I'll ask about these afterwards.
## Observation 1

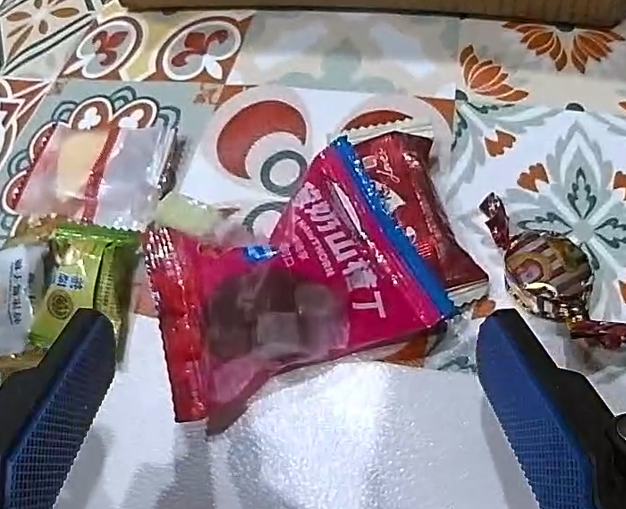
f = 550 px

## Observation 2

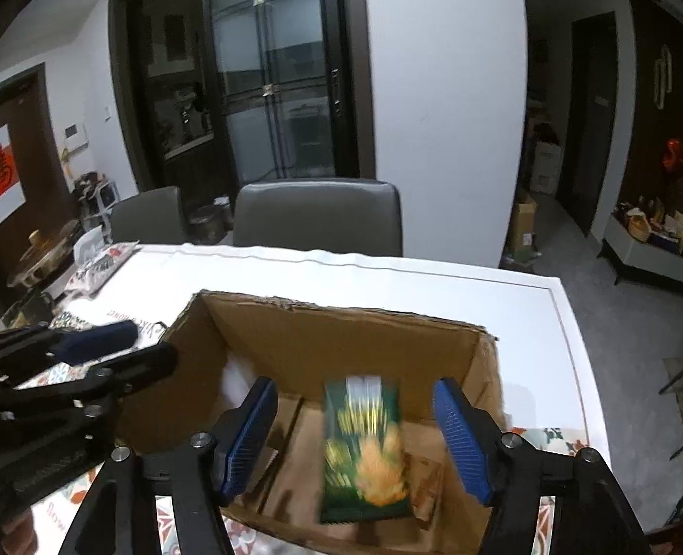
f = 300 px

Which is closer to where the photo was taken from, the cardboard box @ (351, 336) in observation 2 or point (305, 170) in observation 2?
The cardboard box @ (351, 336) in observation 2.

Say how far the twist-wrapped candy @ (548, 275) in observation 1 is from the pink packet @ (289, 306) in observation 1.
2.7 inches.

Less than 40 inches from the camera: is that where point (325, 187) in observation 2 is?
Yes.

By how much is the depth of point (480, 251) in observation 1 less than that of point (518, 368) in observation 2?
5.6 inches.

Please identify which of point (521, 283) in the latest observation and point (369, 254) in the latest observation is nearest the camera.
Point (521, 283) in the latest observation.

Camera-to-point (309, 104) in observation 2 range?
46.2 inches.

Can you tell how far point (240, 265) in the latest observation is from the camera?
21.5 inches.

